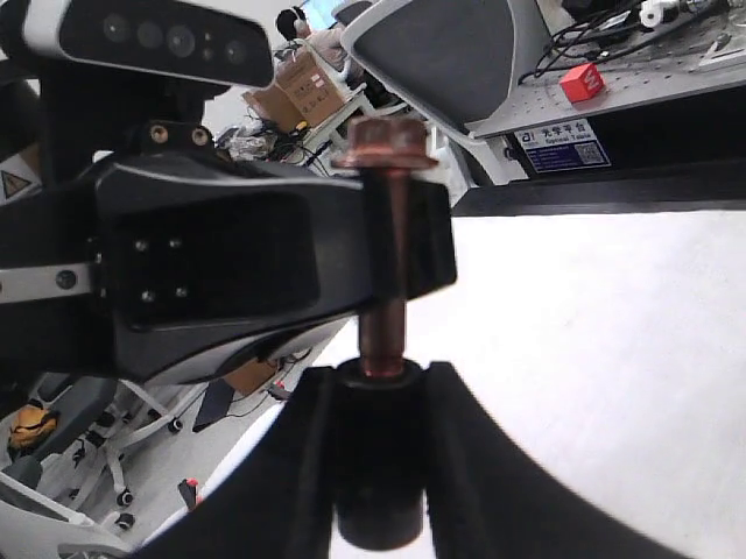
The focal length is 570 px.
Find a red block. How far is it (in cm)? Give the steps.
Pixel: (579, 82)
Opposite edges: (575, 68), (590, 99)
Size in the image = √((590 − 575)² + (99 − 68)²) = 34 px
Physical size ≈ 4.1 cm
Distance from the camera = focal length × physical size / size in the image = 570 × 4.1 / 34 = 68.7 cm
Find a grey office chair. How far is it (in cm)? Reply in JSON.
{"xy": [443, 52], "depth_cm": 119.2}
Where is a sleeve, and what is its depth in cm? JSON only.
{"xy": [375, 467], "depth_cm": 10.6}
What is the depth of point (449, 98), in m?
1.284
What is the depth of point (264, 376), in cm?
218.0
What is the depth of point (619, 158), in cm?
65.0
